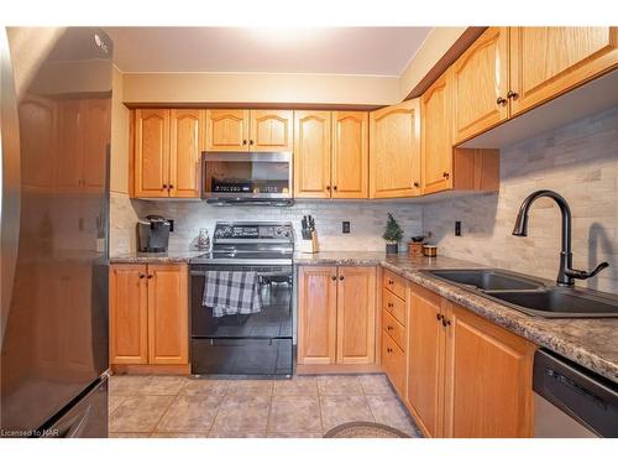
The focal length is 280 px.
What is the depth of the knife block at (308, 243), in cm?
255.7
